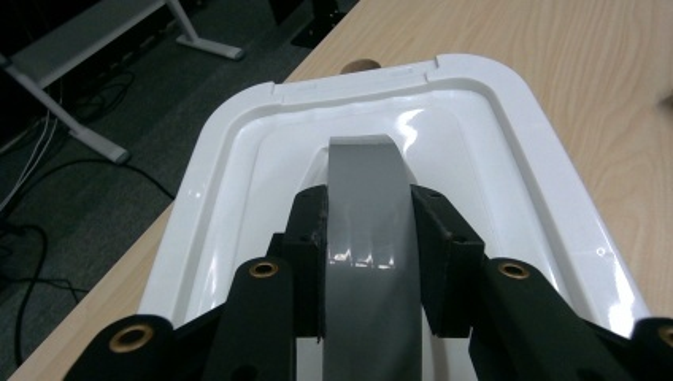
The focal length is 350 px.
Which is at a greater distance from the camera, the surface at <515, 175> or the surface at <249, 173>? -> The surface at <249, 173> lies farther out.
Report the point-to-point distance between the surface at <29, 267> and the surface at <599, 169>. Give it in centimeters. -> ~166.7 centimeters
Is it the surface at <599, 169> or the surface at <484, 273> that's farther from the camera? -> The surface at <599, 169> is the more distant one.
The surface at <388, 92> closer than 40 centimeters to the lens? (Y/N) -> Y.
